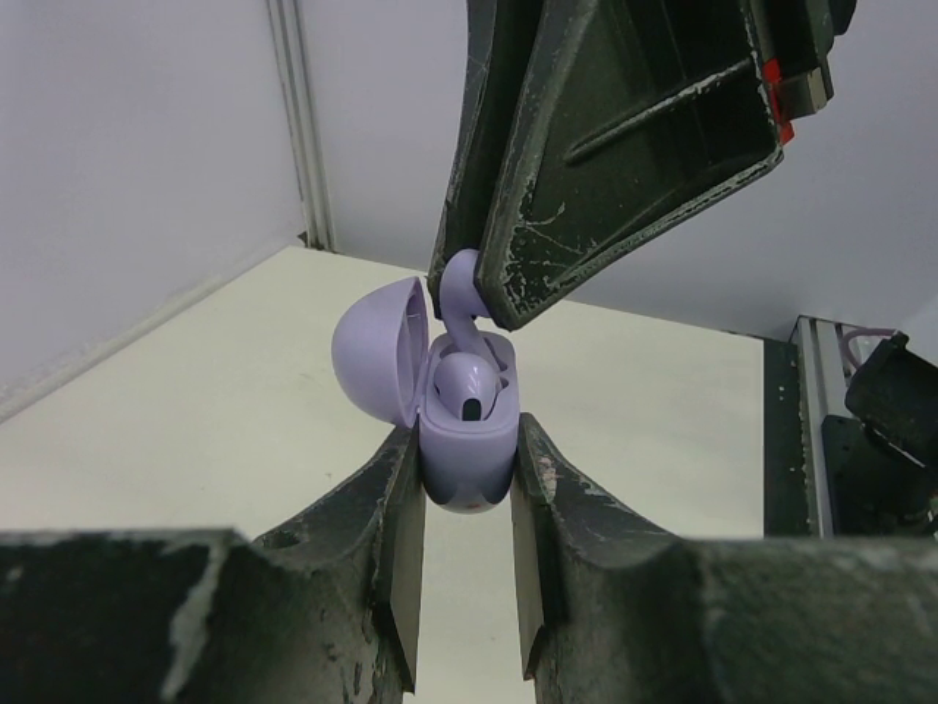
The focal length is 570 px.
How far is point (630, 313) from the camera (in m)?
0.742
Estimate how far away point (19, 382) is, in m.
0.572
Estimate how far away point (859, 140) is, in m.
0.609
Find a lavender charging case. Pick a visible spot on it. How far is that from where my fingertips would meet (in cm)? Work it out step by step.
Where the fingertips would meet: pixel (468, 425), depth ≈ 14.9 cm
Lavender charging case: pixel (389, 374), depth ≈ 10.8 cm
Forward = object depth − fingertip depth = 10.8 − 14.9 = -4.1 cm
Right of the fingertips ≈ -1.4 cm
Down from the fingertips ≈ -1.5 cm
Total distance = √(forward² + right² + down²) = √((-4.1)² + (-1.4)² + (-1.5)²) = 4.6 cm
